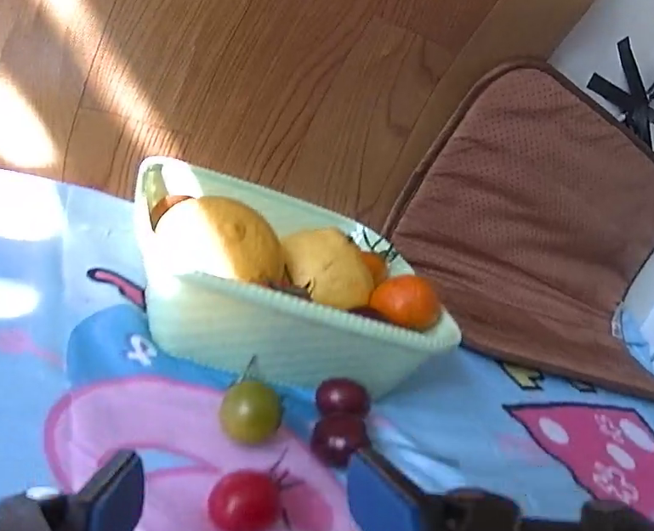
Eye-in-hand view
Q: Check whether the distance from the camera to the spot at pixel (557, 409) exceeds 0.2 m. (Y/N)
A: Y
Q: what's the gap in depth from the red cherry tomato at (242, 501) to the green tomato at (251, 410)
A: 0.045 m
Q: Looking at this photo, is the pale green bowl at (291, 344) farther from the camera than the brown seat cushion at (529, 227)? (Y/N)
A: N
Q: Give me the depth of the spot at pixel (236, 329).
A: 0.284 m
